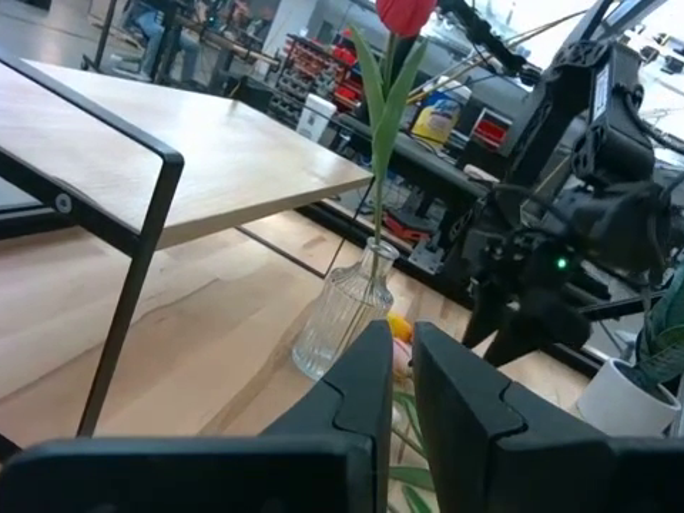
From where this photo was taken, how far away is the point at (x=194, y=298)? 18.5 in
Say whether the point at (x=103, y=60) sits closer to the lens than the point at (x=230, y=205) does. Nope
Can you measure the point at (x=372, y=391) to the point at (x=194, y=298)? 16.9 in
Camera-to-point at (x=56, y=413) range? 11.5 in
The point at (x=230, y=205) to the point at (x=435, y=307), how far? 22.0 in
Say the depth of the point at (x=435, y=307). 30.4 in
